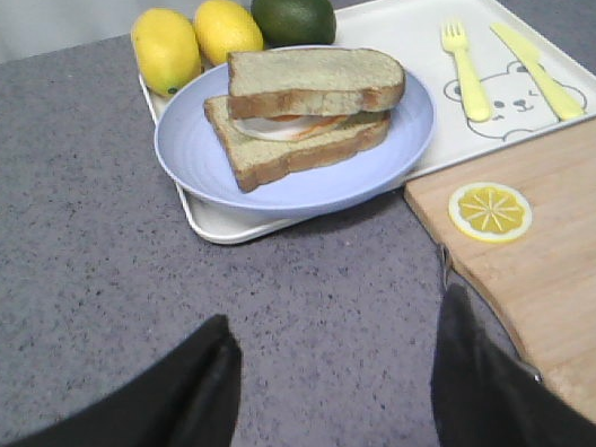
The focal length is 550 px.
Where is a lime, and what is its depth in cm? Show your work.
Pixel: (292, 10)
Edge pixels: (253, 17), (334, 17)
Apparent span = 334 − 253 = 81 px
Real span ≈ 7.8 cm
Distance from the camera = focal length × real span / apparent span = 550 × 7.8 / 81 = 53.0 cm
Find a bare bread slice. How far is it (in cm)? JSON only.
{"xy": [316, 81], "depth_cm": 42.1}
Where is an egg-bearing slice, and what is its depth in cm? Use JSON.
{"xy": [290, 156], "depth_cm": 42.5}
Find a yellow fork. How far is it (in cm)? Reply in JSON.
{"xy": [469, 71], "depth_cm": 52.1}
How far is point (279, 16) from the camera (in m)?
0.526
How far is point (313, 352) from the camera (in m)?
0.350
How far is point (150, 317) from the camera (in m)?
0.373
